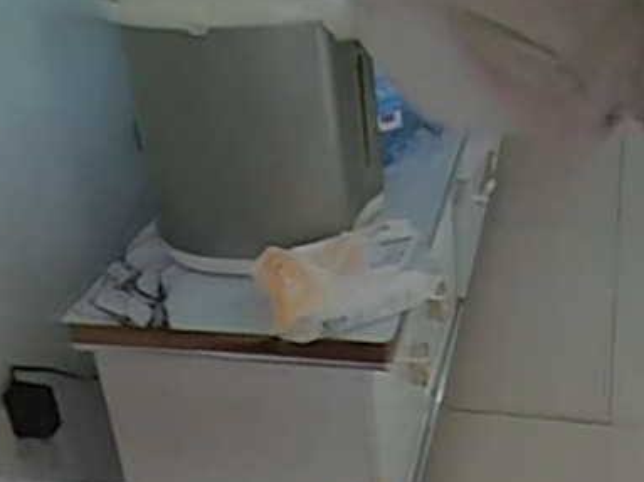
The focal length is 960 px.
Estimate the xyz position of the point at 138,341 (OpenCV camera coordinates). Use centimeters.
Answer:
(-17.7, 9.8, 96.2)

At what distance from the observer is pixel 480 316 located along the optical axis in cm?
139.0

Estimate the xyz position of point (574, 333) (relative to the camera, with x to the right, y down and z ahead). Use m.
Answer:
(0.357, 0.132, 1.344)

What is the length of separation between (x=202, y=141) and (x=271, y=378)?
0.25 meters

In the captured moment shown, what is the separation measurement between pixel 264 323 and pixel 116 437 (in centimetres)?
32.2

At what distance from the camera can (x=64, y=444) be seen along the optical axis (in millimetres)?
1096

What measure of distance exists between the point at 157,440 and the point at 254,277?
0.944ft

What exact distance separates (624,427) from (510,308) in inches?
12.69

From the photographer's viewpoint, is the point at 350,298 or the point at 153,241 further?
the point at 153,241

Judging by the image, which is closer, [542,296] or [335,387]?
[335,387]

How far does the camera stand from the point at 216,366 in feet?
3.23

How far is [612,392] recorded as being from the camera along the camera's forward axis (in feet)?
4.71

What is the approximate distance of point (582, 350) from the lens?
136.8cm

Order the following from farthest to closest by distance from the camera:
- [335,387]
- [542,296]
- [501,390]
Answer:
[501,390], [542,296], [335,387]

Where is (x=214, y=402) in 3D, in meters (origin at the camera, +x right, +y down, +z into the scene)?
(-0.114, 0.173, 1.054)

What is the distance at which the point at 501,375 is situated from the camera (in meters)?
1.47

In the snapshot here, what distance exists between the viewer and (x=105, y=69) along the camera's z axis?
1226 mm

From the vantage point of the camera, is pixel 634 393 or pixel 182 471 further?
pixel 634 393

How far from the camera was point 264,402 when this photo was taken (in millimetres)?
1041

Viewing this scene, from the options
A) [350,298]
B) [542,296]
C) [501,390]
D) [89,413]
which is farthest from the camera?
[501,390]

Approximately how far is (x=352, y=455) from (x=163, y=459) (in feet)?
0.71

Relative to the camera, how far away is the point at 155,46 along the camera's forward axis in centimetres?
91.4

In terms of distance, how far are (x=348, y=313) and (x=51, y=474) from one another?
422 millimetres
